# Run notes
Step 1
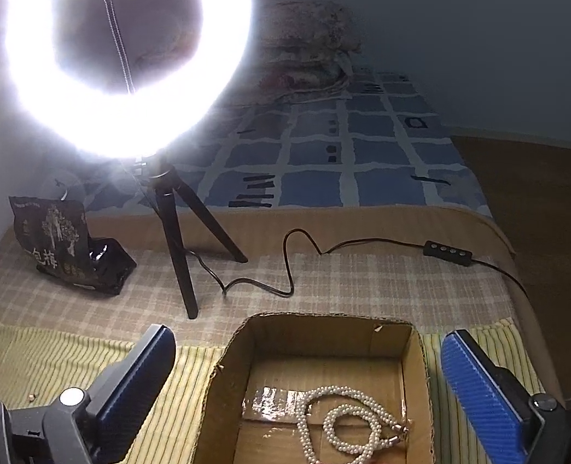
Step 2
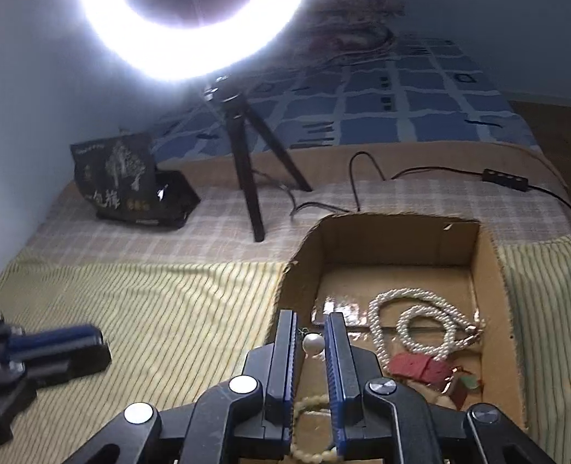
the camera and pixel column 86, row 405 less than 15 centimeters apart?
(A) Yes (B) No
(B) No
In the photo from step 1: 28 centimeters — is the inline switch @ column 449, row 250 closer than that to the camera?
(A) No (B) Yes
(A) No
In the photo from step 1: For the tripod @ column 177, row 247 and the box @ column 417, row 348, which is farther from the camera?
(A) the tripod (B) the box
(A) the tripod
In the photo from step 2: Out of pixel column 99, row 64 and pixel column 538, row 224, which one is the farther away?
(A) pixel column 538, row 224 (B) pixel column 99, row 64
(B) pixel column 99, row 64
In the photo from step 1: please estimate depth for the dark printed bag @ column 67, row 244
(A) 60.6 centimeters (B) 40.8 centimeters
(B) 40.8 centimeters
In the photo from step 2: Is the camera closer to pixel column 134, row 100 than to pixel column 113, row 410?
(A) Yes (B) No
(B) No
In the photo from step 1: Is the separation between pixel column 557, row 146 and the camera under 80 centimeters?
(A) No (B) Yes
(A) No
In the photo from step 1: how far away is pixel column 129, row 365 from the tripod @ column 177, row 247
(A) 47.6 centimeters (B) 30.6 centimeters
(B) 30.6 centimeters
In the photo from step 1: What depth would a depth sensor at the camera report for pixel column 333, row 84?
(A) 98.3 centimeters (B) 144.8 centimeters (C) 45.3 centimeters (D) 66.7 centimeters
(A) 98.3 centimeters
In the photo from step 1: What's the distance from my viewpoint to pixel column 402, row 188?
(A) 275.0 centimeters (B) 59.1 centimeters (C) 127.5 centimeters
(B) 59.1 centimeters
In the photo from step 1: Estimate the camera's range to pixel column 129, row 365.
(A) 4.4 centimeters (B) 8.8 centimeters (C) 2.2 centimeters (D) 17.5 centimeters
(B) 8.8 centimeters
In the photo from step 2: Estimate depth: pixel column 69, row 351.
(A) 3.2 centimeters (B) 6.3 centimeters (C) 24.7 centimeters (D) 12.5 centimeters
(D) 12.5 centimeters
